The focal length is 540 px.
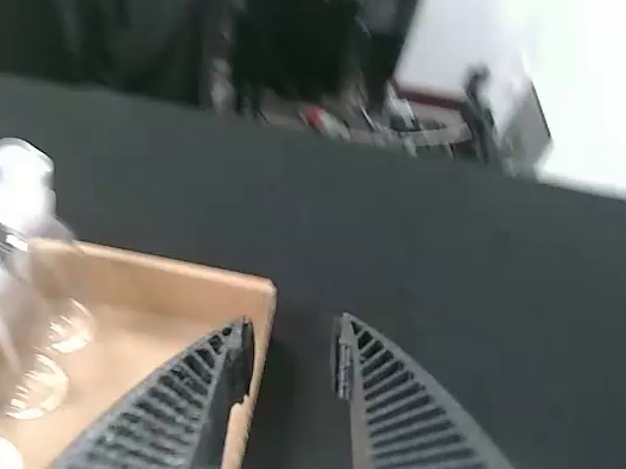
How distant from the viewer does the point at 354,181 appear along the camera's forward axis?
0.431 meters

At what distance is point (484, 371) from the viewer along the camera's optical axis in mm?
345

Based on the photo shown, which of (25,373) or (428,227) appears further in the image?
(428,227)

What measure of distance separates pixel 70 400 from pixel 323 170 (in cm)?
24.5

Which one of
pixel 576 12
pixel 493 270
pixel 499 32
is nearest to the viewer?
pixel 493 270

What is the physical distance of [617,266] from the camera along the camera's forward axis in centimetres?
41.2

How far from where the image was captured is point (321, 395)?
1.055 feet

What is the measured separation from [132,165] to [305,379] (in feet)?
0.693

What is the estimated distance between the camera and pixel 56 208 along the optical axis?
1.231 ft

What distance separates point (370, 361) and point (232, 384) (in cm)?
3.1

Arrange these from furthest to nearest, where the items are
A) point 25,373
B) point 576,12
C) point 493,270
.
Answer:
1. point 576,12
2. point 493,270
3. point 25,373

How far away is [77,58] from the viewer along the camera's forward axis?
68.2cm

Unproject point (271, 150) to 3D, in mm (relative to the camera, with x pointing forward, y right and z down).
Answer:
(440, -34, -69)

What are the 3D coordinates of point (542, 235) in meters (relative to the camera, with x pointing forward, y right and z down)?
(0.420, 0.175, 0.001)

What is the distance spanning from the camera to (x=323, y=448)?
0.998 feet

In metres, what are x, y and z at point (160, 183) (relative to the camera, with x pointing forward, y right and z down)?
(0.403, -0.115, -0.039)

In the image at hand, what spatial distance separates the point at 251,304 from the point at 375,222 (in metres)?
0.141

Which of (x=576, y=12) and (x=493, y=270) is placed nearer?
(x=493, y=270)

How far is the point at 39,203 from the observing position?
26.9 centimetres

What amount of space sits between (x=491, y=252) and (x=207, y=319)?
8.44 inches

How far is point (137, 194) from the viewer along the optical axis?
39.3cm

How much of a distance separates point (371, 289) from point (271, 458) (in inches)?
5.13

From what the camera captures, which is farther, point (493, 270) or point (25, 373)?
point (493, 270)
